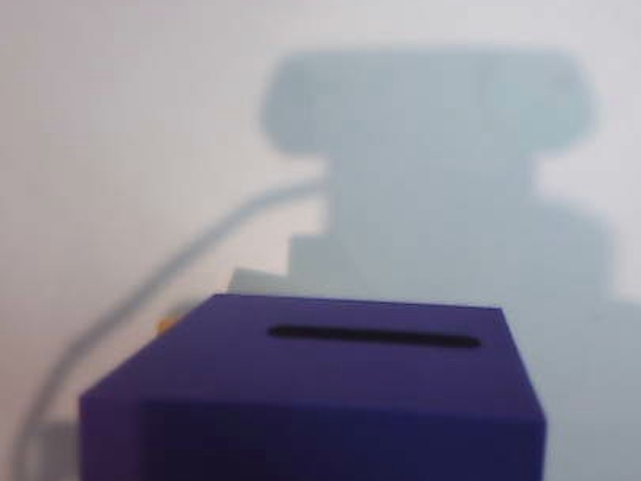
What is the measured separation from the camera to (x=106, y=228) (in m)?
0.197

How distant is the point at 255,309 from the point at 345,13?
3.82 inches

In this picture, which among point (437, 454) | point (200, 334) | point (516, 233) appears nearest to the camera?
point (437, 454)

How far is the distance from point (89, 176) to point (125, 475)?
12.9 cm

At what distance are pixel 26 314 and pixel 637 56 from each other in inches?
6.88

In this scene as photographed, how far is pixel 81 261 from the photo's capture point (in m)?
0.198

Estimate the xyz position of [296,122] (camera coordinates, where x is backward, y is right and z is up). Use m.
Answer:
(-0.193, -0.006, 0.032)

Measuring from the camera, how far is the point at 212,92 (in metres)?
0.195

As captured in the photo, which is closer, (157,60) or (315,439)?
(315,439)

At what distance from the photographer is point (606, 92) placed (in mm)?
184

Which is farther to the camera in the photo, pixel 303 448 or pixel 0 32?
pixel 0 32

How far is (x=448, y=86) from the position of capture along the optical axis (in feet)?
0.619

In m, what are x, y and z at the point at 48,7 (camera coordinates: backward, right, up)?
(-0.200, -0.072, 0.063)

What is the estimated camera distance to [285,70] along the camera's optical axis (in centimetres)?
19.3

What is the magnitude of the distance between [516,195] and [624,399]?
0.060m

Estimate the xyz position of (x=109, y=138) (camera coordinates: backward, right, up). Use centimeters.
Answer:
(-19.8, -5.5, 2.7)

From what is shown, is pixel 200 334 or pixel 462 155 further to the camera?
pixel 462 155

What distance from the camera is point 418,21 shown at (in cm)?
19.0

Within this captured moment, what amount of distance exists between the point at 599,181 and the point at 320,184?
74mm

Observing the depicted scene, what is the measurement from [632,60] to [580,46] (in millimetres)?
14

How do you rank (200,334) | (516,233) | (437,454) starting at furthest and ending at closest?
1. (516,233)
2. (200,334)
3. (437,454)

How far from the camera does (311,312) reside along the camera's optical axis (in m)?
0.132

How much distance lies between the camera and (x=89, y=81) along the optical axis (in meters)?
0.198
